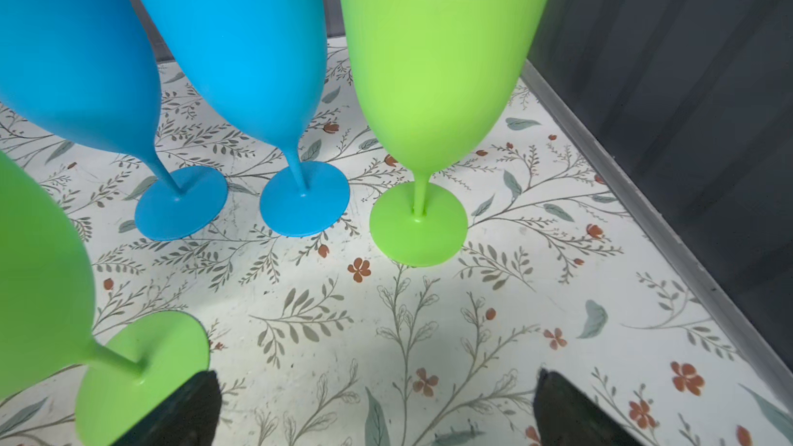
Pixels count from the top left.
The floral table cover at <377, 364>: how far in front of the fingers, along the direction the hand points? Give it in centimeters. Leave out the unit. 7.2
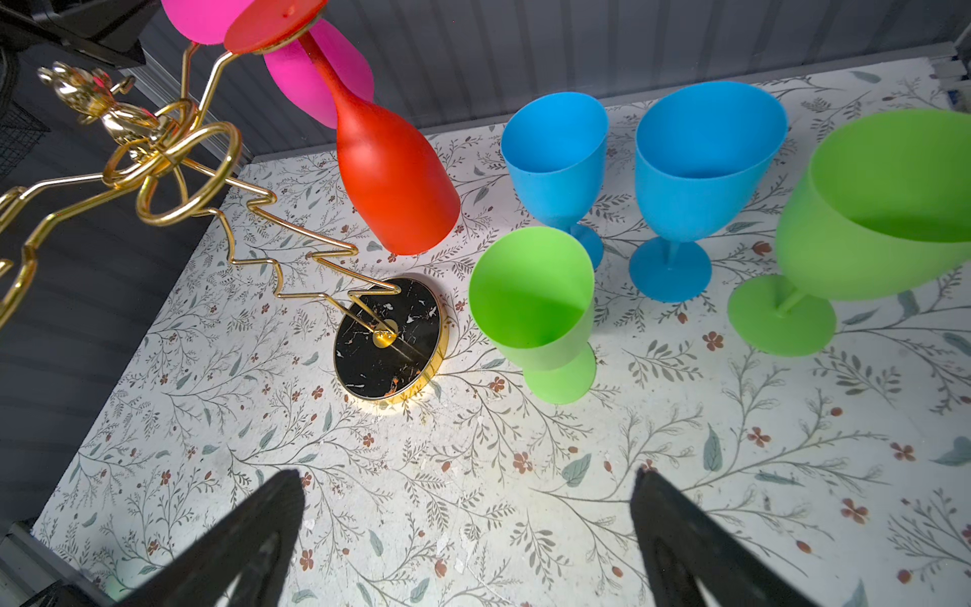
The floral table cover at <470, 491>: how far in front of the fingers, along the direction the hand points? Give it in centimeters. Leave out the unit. 15.5
